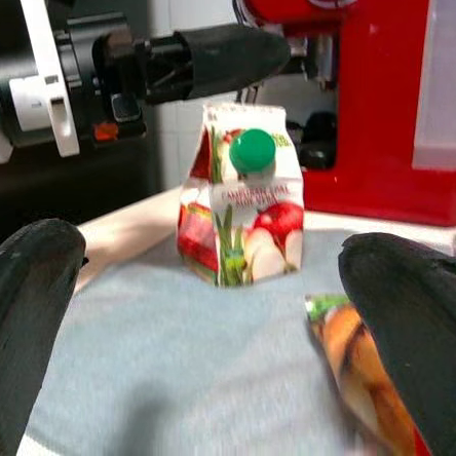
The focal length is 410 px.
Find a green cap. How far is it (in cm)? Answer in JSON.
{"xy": [254, 147], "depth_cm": 27.0}
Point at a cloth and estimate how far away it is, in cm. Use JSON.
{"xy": [172, 364], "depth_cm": 19.8}
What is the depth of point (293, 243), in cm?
28.5
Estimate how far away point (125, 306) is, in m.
0.25
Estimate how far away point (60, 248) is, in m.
0.09
